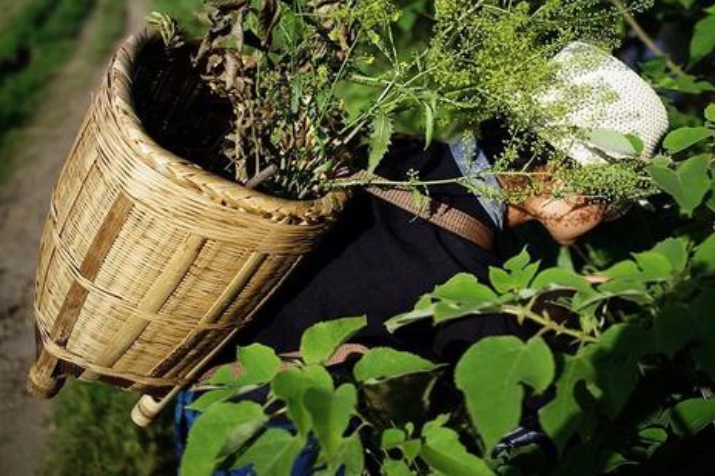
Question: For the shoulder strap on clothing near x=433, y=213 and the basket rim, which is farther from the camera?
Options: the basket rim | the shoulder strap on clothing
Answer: the shoulder strap on clothing

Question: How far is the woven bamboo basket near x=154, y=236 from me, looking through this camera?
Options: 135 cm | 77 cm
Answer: 135 cm

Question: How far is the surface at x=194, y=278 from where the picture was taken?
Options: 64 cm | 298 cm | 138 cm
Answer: 138 cm

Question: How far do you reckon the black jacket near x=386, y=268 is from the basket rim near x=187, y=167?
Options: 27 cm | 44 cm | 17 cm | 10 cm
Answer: 44 cm

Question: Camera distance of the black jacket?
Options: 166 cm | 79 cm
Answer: 166 cm

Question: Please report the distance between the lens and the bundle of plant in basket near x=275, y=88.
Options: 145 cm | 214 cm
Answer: 145 cm

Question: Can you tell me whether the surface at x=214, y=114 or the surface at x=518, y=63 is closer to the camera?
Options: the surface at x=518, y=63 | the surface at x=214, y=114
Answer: the surface at x=518, y=63

